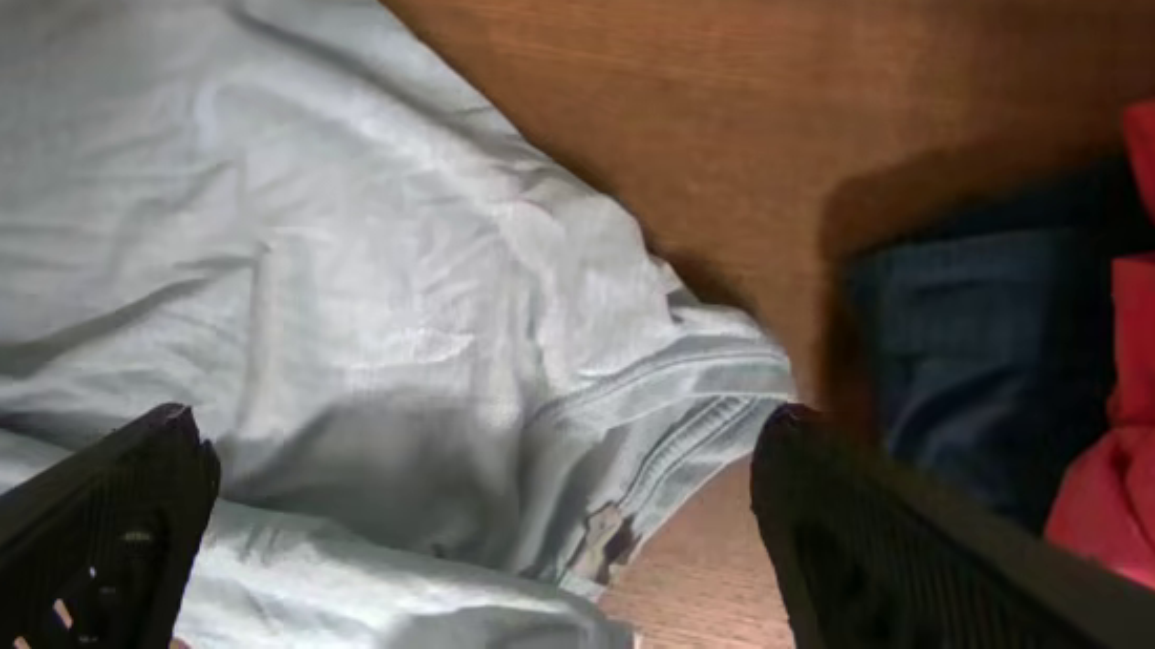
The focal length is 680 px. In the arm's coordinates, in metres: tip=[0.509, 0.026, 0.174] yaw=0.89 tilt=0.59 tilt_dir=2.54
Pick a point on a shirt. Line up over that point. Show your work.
Shirt: pixel (192, 208)
Spot straight below the gripper: (503, 428)
Gap right in the picture ≈ -0.131 m
Gap up in the picture ≈ 0.089 m
Picture right, in the arm's axes = (cos(yaw), sin(yaw)) = (cos(0.89), sin(0.89)) = (0.629, 0.777)
Picture up, in the arm's axes = (-sin(yaw), cos(yaw)) = (-0.777, 0.629)
Move = gap right · picture right + gap up · picture up = -0.131 · (0.629, 0.777) + 0.089 · (-0.777, 0.629) = (-0.152, -0.046) m
New position = tip + move = (0.509, 0.026) + (-0.152, -0.046) = (0.357, -0.020) m
Length of the move = √((-0.152)² + (-0.046)²) = 0.159 m
Lined up before moving (within 0.02 m)? 0.159 ≥ 0.02, so no
